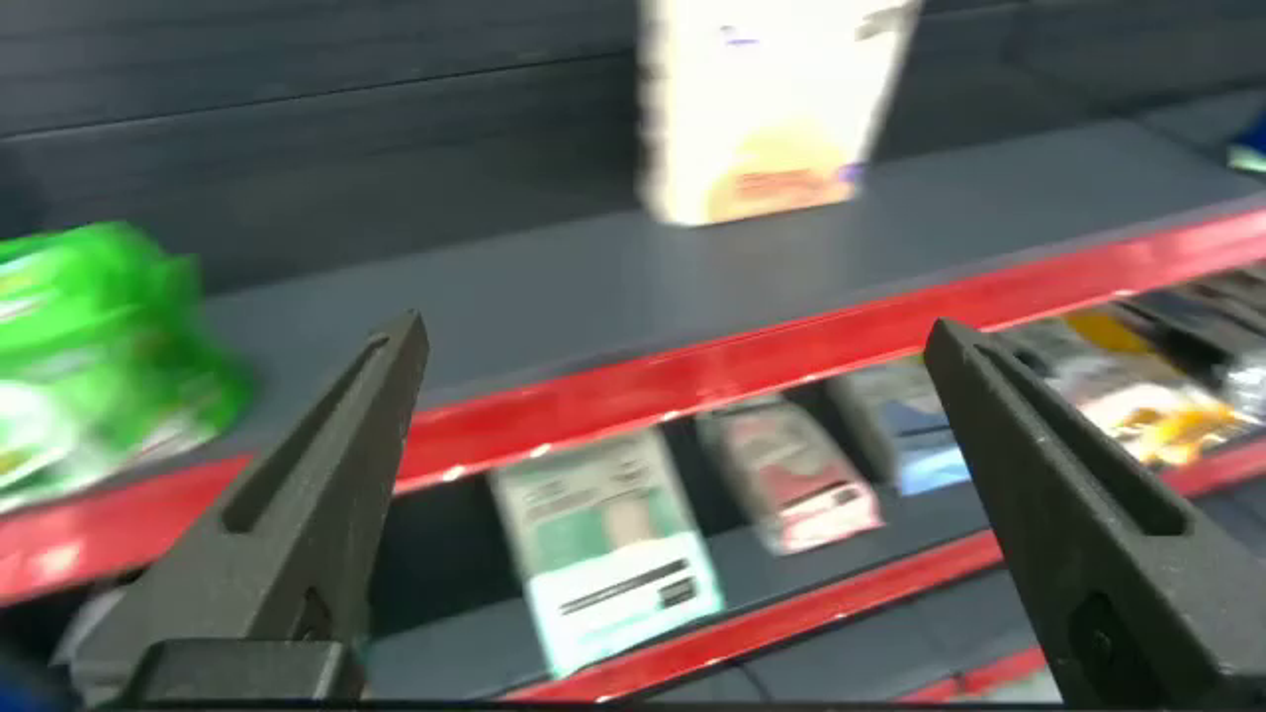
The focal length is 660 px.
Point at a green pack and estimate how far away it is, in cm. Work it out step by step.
Location: (125, 392)
Opposite edges: (68, 233), (129, 464)
Apparent size = sqrt((129 - 68)^2 + (464 - 233)^2) = 239 px
Actual size: about 10.5 cm
Distance = focal length * actual size / apparent size = 660 * 10.5 / 239 = 29.0 cm
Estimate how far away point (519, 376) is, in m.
0.358
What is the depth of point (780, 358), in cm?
38.7
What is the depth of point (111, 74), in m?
0.464
